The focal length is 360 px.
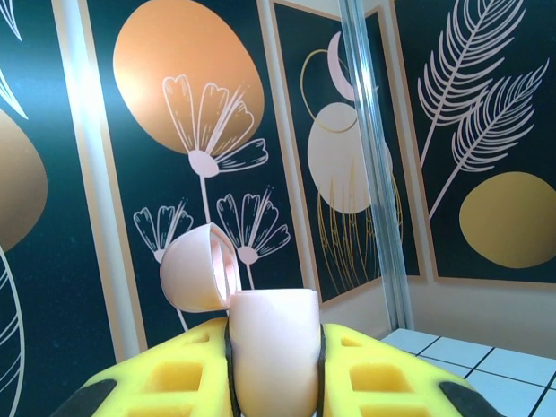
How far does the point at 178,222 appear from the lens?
537 millimetres

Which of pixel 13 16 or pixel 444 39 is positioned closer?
pixel 13 16

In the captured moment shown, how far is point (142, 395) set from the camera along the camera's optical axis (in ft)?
0.20

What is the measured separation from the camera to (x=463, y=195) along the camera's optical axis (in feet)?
2.36

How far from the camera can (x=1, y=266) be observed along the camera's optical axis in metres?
0.40

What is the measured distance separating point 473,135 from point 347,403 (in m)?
0.75

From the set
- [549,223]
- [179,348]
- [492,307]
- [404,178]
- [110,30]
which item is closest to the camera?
[179,348]

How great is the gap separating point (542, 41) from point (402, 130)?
28.1 centimetres

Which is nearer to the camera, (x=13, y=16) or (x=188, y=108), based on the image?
(x=13, y=16)

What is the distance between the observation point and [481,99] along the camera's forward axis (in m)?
0.67

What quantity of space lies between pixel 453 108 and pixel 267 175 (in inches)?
15.67

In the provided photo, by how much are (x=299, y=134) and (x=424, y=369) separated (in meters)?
0.68

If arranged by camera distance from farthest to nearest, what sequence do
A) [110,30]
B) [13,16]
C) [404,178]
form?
[404,178] → [110,30] → [13,16]

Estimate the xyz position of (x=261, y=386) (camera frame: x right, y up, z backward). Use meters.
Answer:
(-0.003, -0.033, -0.066)

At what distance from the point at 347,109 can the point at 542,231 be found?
455 mm

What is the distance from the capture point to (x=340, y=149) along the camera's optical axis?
2.611 feet

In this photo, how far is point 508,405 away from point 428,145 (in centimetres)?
49.0

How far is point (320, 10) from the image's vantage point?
79.7cm

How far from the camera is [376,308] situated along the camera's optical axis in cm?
82.0

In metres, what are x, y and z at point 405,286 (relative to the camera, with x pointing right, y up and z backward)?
(0.302, -0.184, -0.838)

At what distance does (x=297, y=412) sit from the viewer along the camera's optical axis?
59mm

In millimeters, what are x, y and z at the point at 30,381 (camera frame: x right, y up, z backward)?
(-288, -201, -401)

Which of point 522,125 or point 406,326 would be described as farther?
point 406,326
